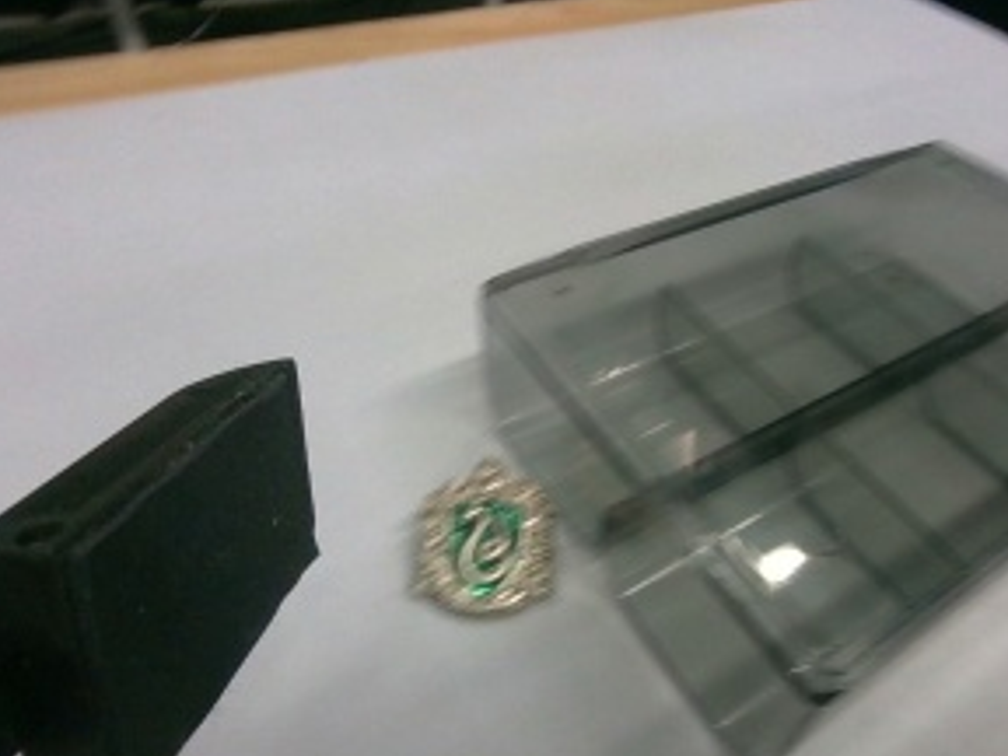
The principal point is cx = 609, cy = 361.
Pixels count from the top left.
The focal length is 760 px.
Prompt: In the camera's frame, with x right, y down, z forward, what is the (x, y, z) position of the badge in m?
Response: -0.030, 0.042, 0.183

